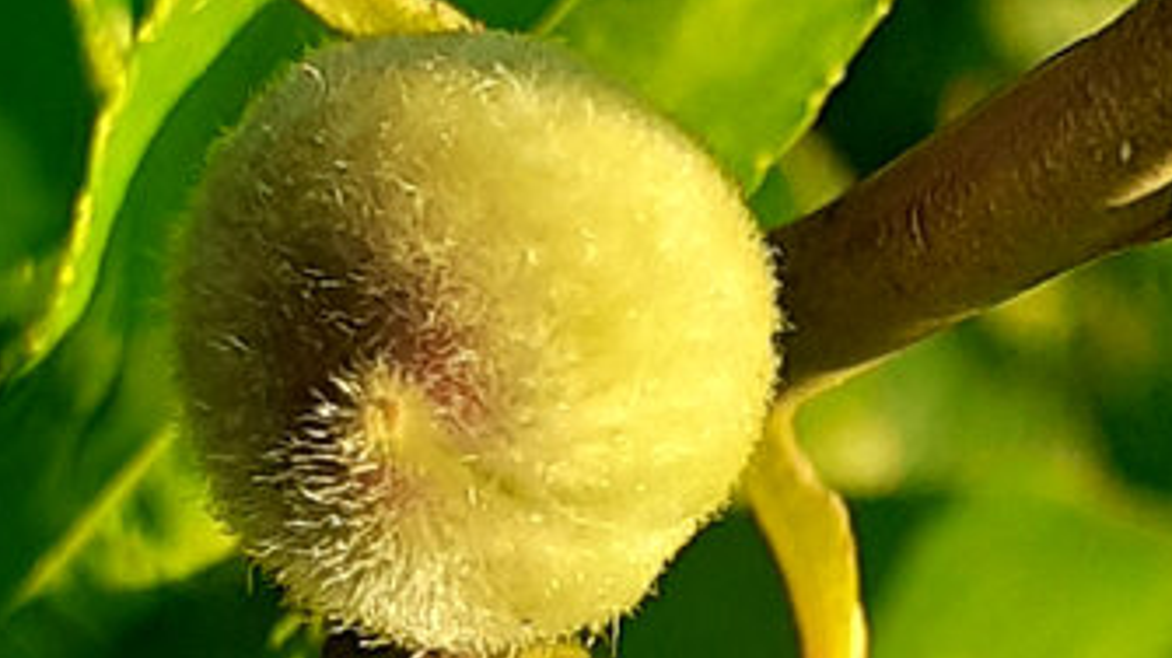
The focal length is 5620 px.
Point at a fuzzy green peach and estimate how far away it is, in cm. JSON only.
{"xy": [467, 337], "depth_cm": 13.8}
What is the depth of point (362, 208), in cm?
13.9
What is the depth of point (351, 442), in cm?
14.1
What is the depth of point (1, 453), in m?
0.16
